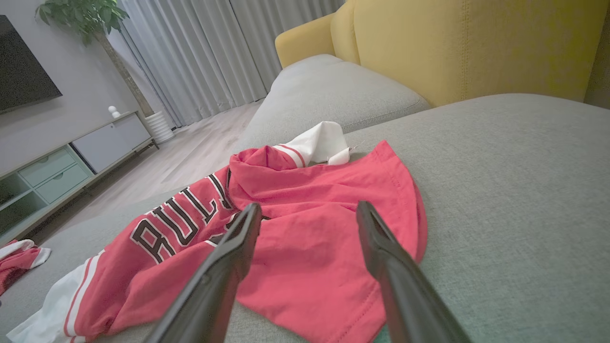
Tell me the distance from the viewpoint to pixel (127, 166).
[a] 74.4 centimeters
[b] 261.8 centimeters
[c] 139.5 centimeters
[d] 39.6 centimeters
[b]
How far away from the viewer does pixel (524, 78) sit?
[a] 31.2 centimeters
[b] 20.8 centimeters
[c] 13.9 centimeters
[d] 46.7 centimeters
[d]
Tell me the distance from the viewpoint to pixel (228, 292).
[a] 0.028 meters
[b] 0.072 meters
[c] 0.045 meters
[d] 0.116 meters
[b]
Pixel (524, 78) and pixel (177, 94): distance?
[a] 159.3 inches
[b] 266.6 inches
[a]
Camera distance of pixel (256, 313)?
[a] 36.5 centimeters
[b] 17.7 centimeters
[b]
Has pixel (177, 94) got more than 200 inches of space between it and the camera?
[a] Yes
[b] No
[b]
